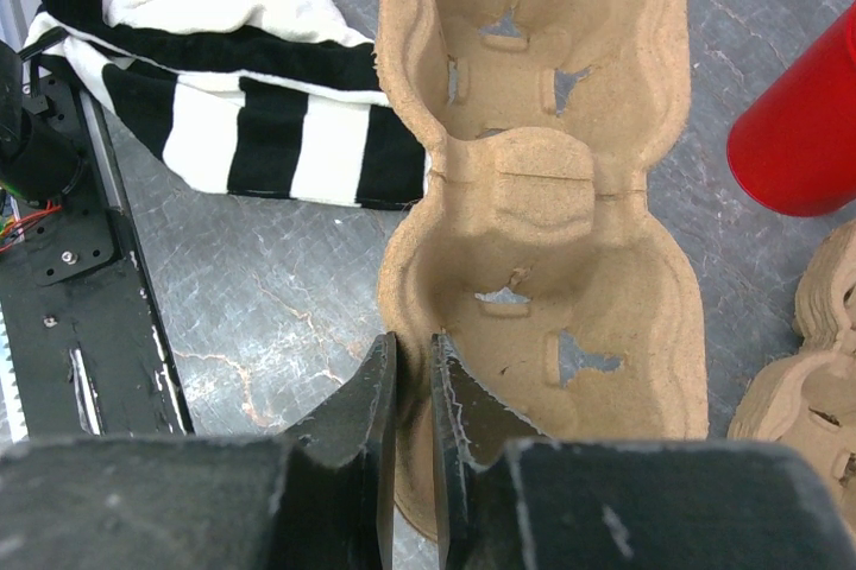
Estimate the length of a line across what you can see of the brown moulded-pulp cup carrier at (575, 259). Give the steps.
Real size ≈ 9.2 cm
Endpoints: (382, 270), (684, 254)
Apparent size = √((684 - 382)² + (270 - 254)²) = 302 px
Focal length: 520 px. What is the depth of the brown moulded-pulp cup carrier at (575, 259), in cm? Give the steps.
Distance from the camera = focal length · real size / apparent size = 520 · 9.2 / 302 = 15.8 cm
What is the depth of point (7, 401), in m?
0.397
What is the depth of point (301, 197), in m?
0.422
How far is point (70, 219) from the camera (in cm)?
42.4
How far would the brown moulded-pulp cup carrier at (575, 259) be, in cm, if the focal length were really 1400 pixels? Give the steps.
Distance from the camera = focal length · real size / apparent size = 1400 · 9.2 / 302 = 42.6 cm
